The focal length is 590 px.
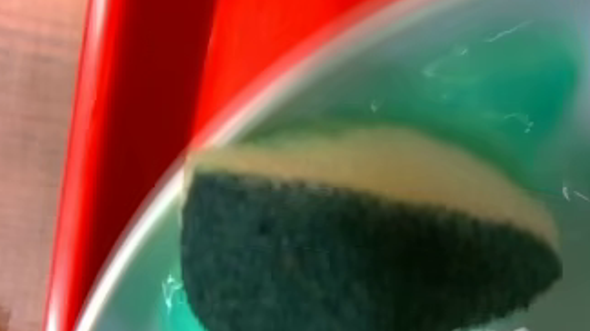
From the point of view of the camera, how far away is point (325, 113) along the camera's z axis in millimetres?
85

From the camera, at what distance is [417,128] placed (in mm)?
87

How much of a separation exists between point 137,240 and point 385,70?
0.044 meters

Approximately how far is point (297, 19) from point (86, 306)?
0.171ft

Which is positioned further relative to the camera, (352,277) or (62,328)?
(62,328)

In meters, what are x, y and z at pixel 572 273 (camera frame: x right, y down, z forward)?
(0.046, 0.018, 0.095)

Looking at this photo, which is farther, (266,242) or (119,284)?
(119,284)

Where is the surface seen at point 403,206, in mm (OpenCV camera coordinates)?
(12, 5, 66)

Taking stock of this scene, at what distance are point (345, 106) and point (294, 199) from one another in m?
0.025

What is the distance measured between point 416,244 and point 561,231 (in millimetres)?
40

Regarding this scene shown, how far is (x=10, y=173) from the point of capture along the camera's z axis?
9.9 cm

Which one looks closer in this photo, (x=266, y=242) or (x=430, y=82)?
(x=266, y=242)

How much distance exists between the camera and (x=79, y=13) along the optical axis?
9.3 cm

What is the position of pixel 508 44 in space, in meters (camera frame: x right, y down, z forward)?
(0.031, -0.018, 0.085)

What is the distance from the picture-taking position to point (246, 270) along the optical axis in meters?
0.066

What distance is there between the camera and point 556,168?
0.090m

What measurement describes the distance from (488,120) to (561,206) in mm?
19

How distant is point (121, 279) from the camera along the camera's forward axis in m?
0.088

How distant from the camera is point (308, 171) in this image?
6.8 cm

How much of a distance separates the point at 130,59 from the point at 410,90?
4.0 cm

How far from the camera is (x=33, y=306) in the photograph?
0.340 ft
